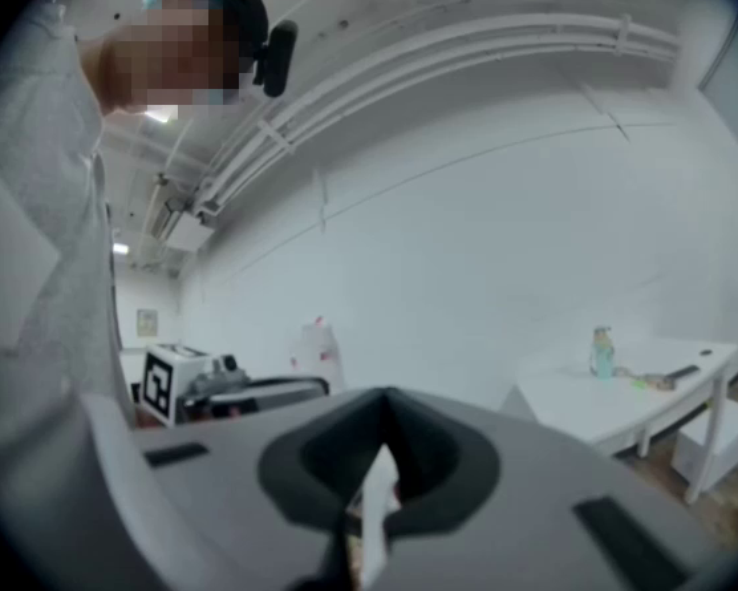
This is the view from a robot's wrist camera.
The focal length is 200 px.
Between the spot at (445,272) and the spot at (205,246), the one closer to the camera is the spot at (445,272).
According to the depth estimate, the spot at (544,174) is 2.7 feet from the camera.
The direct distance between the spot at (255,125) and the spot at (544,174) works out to 8.0 feet.
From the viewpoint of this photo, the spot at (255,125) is 4.7 feet away.
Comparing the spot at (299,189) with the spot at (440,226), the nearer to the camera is the spot at (440,226).
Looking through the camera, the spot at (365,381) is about 4.3 feet away.
